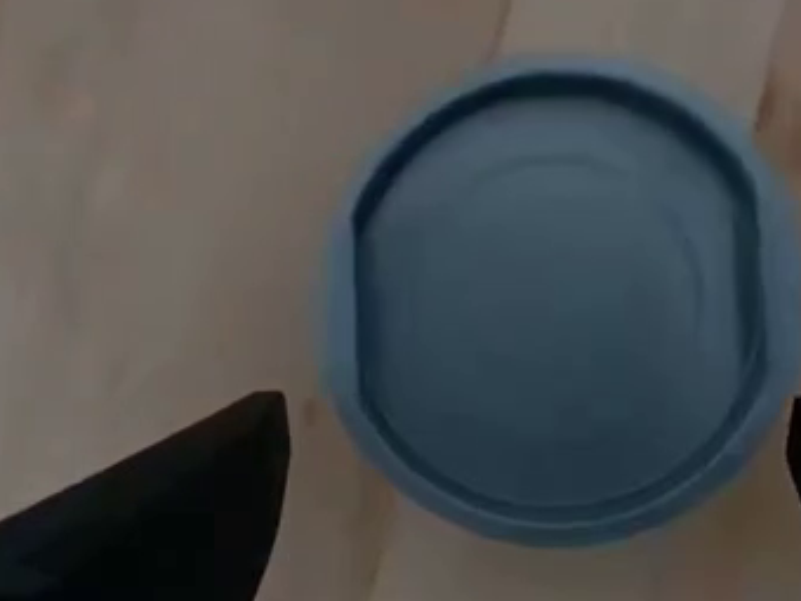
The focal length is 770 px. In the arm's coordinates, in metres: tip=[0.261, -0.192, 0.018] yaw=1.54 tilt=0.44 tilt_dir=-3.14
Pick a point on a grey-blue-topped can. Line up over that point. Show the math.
Grey-blue-topped can: at (547, 295)
Where the gripper would land: (553, 436)
Offset right in the picture ≈ -0.001 m
Offset up in the picture ≈ 0.020 m
Picture right, in the arm's axes = (cos(yaw), sin(yaw)) = (cos(1.54), sin(1.54)) = (0.031, 1.000)
Picture up, in the arm's axes = (-sin(yaw), cos(yaw)) = (-1.000, 0.031)
Move = offset right × picture right + offset up × picture up = -0.001 × (0.031, 1.000) + 0.020 × (-1.000, 0.031) = (-0.020, 0.000) m
Target = tip + move = (0.261, -0.192) + (-0.020, 0.000) = (0.241, -0.192) m
Distance to move = √((-0.020)² + 0.000²) = 0.02000 m
Already lined up (within 0.02 m)? 0.02000 ≥ 0.02, so no
